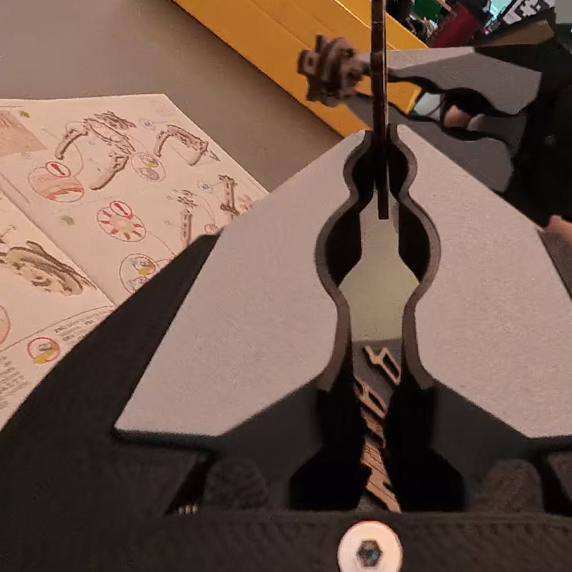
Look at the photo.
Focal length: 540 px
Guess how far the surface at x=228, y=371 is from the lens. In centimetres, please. 7.8 centimetres
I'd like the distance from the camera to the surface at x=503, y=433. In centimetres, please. 6.6 centimetres
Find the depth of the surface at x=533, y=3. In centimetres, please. 260.6 centimetres
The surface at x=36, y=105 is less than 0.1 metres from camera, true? no
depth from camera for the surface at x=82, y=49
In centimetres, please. 35.4 centimetres
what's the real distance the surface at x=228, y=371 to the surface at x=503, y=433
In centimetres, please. 3.6 centimetres
